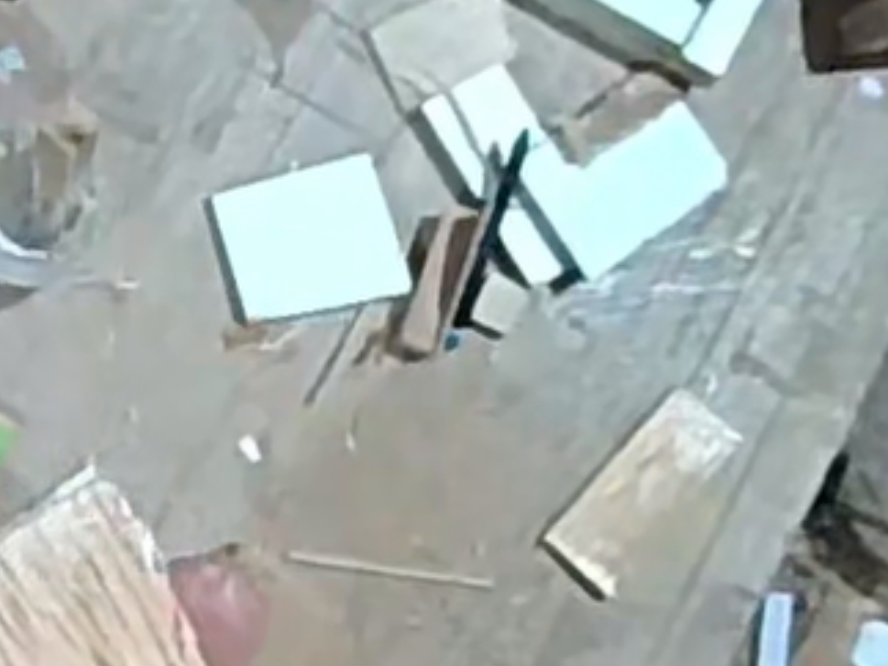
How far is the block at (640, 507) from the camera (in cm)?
76.3
